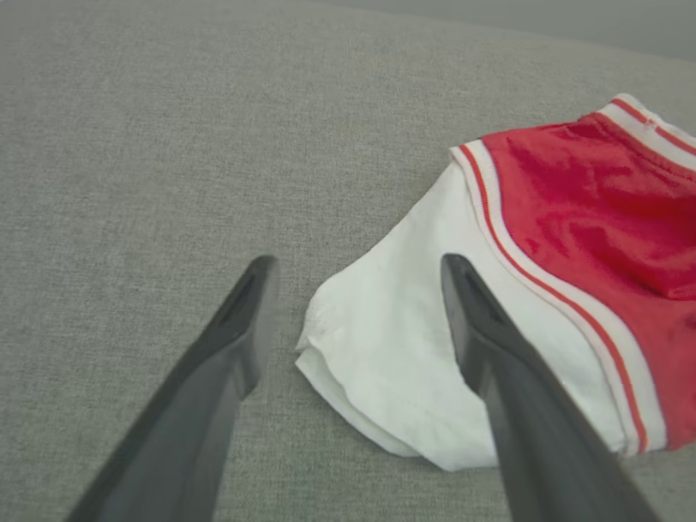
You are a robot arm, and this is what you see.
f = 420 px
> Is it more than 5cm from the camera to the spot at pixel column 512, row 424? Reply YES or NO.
YES.
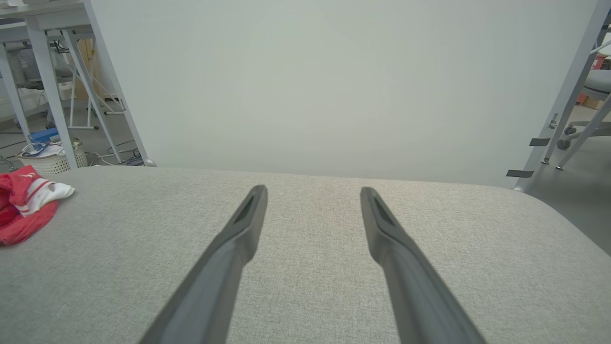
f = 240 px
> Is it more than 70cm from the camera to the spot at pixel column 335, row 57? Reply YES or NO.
NO.
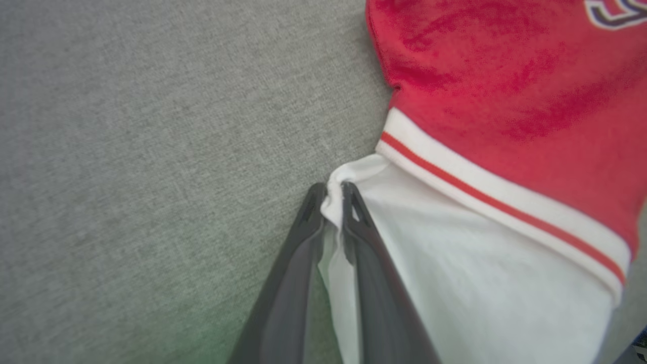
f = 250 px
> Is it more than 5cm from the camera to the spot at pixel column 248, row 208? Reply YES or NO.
YES.
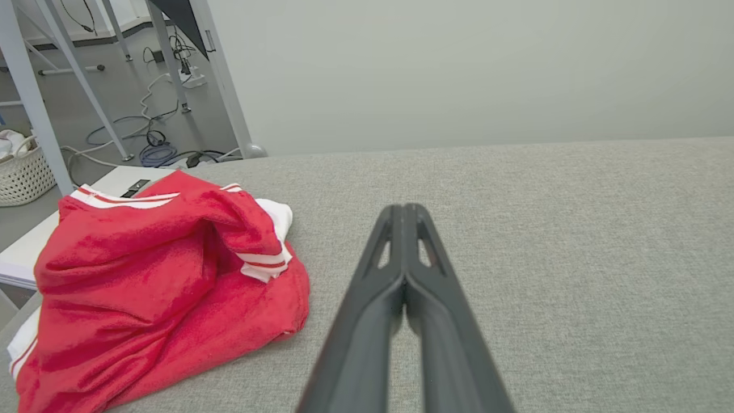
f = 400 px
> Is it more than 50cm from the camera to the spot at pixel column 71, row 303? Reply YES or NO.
NO.
